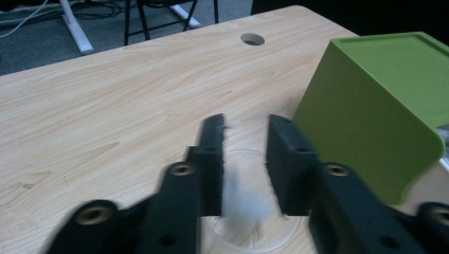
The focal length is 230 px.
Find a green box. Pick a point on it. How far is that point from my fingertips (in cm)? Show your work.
Where the fingertips would meet: at (244, 142), depth ~ 11.4 cm
Green box: at (373, 110), depth ~ 19.4 cm
Forward = object depth - fingertip depth = 19.4 - 11.4 = 8.0 cm
Right of the fingertips ~ 11.7 cm
Down from the fingertips ~ -2.2 cm
Total distance = sqrt(forward**2 + right**2 + down**2) = sqrt(8.0**2 + 11.7**2 + (-2.2)**2) = 14.3 cm
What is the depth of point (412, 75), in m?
0.21
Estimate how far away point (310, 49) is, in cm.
46.6
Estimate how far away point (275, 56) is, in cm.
43.3
